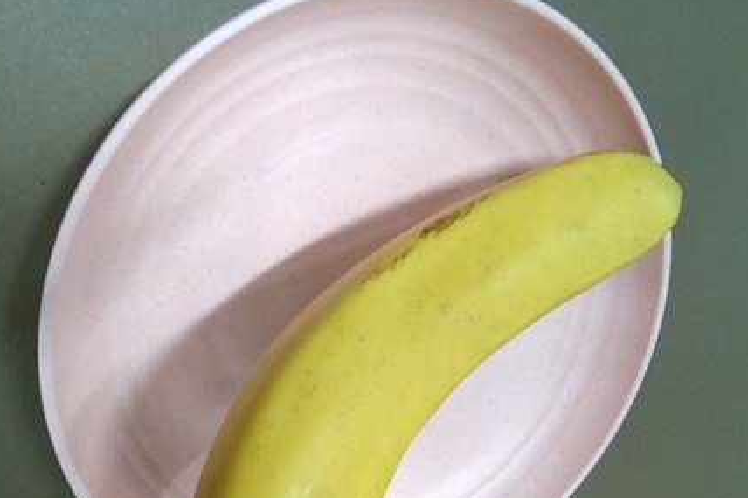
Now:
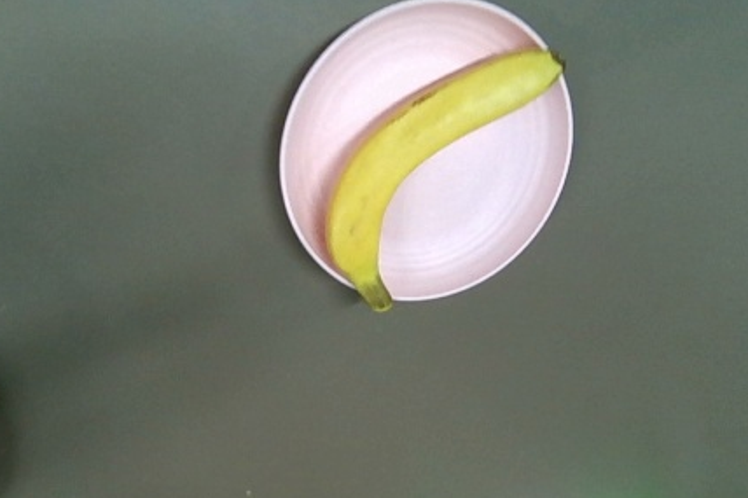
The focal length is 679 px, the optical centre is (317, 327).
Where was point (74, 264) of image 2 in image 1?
out of view
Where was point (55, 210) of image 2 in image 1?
out of view
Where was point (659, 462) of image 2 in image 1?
out of view
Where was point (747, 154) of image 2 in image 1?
out of view
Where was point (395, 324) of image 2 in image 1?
out of view
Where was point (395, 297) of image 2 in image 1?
out of view
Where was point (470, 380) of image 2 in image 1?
out of view
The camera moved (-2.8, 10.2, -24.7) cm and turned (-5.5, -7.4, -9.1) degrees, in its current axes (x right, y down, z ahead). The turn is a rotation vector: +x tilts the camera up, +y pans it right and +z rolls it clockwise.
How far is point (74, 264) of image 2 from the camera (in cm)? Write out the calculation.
Match in image 1: out of view, so can't triangulate
Depth by eye ≈ 45.2 cm
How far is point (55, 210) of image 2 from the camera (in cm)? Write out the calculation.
Match in image 1: out of view, so can't triangulate
Depth by eye ≈ 43.3 cm
